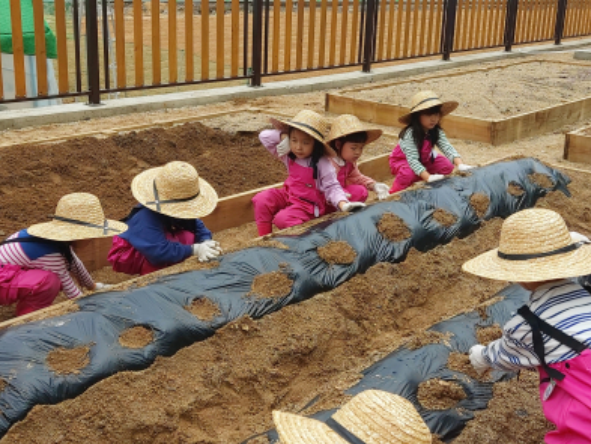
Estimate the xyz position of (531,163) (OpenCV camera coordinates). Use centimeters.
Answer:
(171, -43, 558)

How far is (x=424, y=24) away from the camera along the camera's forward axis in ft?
39.2

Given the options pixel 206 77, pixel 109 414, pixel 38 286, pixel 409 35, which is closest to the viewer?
pixel 109 414

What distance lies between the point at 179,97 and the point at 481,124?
10.9ft

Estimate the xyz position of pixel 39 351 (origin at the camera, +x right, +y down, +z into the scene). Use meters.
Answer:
(-0.93, 0.47, 2.93)

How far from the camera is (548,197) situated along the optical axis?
213 inches

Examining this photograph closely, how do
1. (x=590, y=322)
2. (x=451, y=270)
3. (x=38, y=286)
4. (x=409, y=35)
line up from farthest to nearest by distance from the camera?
(x=409, y=35) → (x=451, y=270) → (x=38, y=286) → (x=590, y=322)

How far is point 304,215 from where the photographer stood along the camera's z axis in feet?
14.9

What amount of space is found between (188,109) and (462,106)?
2.98 meters

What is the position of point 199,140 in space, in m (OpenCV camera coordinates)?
(-0.82, -0.70, 6.71)

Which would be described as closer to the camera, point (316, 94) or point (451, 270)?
point (451, 270)

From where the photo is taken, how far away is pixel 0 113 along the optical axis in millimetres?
7393

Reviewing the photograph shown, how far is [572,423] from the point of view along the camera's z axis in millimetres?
2154

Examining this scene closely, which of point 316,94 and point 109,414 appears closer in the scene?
point 109,414

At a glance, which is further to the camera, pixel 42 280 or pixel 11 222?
pixel 11 222

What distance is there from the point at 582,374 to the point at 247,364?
1460 millimetres

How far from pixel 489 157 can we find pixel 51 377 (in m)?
5.15

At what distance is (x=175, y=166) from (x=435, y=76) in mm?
7278

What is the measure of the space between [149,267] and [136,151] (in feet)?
8.04

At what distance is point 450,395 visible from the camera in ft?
9.56

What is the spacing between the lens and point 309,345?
3413mm

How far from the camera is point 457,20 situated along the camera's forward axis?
12.6 metres

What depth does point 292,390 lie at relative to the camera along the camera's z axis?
3.23 m
